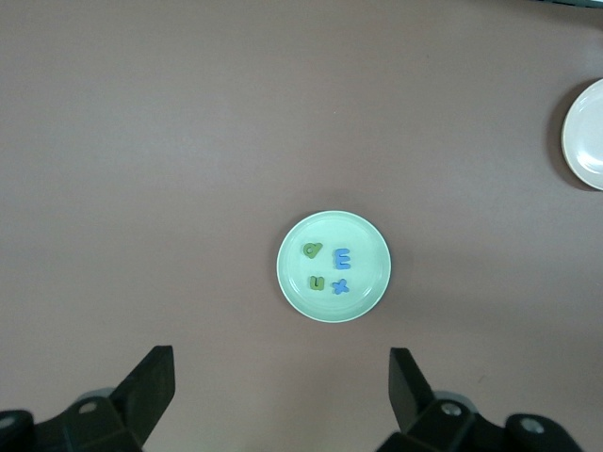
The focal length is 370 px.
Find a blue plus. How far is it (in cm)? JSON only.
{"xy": [340, 286], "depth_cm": 66.2}
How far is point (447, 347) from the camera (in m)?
0.686
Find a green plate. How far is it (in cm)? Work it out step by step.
Location: (334, 263)
Endpoints: (277, 266), (390, 266)
Size in pixels = 390 - 277 = 113 px
True size ~ 19.9 cm
Depth = focal length * true size / size in pixels = 370 * 19.9 / 113 = 65.2 cm
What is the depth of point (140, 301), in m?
0.672
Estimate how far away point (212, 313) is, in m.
0.676
